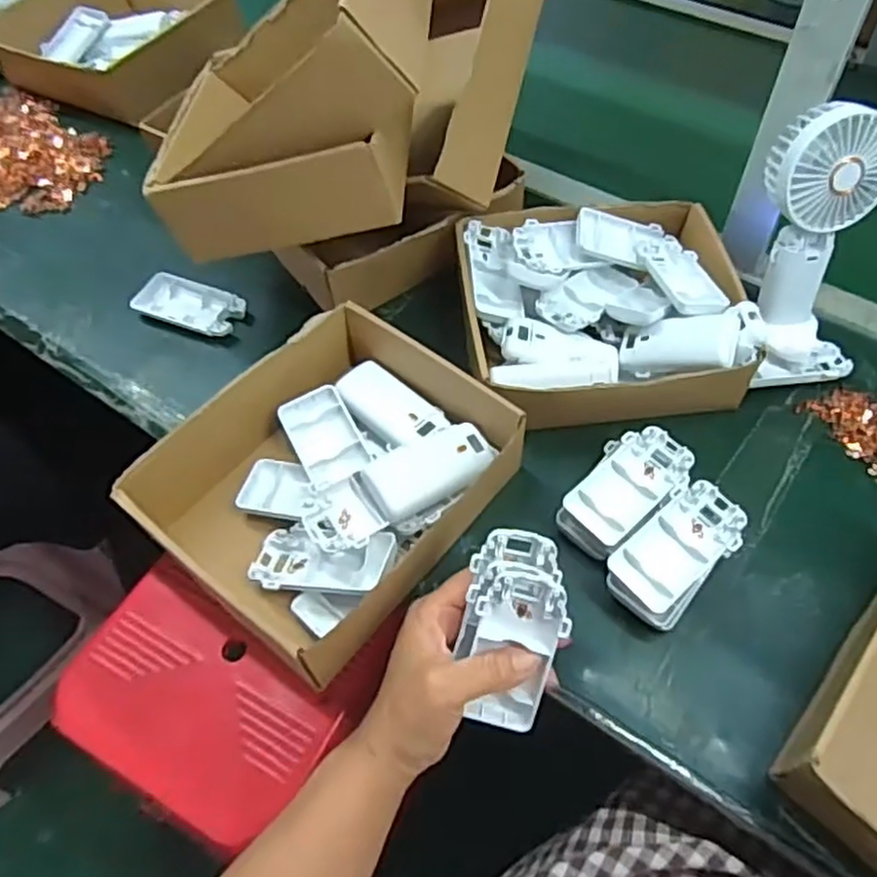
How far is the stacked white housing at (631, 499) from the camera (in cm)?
50.0
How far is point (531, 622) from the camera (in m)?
0.390
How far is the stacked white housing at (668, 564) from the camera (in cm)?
47.3
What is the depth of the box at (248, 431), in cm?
49.0
